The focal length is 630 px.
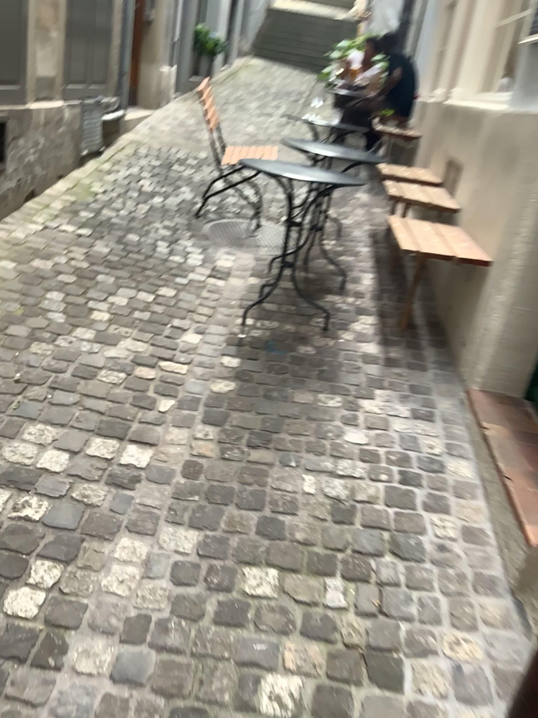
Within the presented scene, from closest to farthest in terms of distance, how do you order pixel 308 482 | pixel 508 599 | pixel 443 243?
pixel 508 599 → pixel 308 482 → pixel 443 243

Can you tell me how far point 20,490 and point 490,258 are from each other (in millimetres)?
2112

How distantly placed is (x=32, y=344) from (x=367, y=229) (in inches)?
110

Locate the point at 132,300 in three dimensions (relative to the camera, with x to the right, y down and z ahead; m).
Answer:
(-0.67, -0.29, 3.10)

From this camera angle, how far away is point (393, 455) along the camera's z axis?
2284mm

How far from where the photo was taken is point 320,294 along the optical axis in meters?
3.51

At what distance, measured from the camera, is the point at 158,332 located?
287 cm

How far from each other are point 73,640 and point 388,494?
1069 millimetres

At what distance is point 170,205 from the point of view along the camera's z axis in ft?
14.5

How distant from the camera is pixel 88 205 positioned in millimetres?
4065

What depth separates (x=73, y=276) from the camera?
3184mm

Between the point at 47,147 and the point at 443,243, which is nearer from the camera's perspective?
the point at 443,243

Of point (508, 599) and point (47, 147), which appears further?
point (47, 147)

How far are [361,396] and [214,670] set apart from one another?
136 centimetres

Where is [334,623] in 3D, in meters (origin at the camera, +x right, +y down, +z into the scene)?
(0.17, 0.69, 1.64)

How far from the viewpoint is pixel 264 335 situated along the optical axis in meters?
3.01

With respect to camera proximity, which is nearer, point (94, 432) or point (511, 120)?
point (94, 432)

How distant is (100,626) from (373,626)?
697mm

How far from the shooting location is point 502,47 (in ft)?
13.6

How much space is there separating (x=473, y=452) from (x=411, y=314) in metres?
1.09

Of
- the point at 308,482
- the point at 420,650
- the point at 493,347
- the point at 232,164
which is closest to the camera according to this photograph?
the point at 420,650

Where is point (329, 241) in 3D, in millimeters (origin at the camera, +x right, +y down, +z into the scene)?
(416, -811, 4338)

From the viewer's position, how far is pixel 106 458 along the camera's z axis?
6.84 ft
